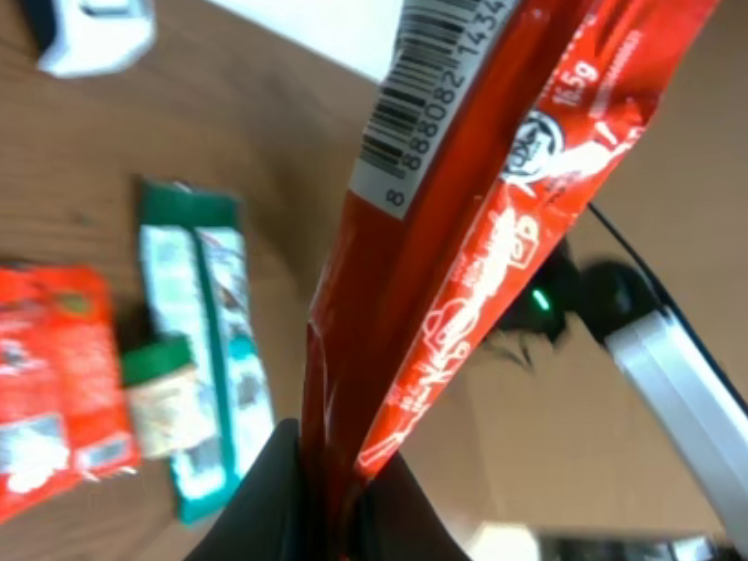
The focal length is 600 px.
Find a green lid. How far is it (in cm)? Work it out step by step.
Location: (152, 360)
Opposite edges: (122, 370), (188, 348)
Apparent size = sqrt((188 - 122)^2 + (370 - 348)^2) = 70 px
Physical size: about 5.2 cm
Distance from the camera = focal length * physical size / apparent size = 600 * 5.2 / 70 = 44.6 cm
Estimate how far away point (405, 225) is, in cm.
7.0
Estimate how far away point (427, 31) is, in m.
0.070
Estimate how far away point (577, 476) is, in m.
1.017
